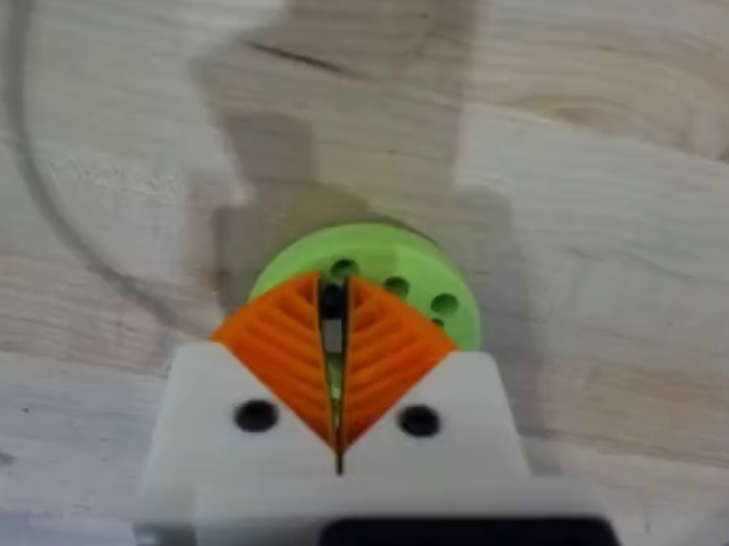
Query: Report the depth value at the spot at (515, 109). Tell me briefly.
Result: 20.1 cm or so.
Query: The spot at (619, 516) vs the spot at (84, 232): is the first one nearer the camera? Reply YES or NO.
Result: NO
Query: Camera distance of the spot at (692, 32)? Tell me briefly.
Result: Estimated at 19.6 cm.
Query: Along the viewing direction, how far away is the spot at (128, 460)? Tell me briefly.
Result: Close to 25.8 cm.
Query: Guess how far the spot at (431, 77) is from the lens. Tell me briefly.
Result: Somewhere near 19.3 cm.
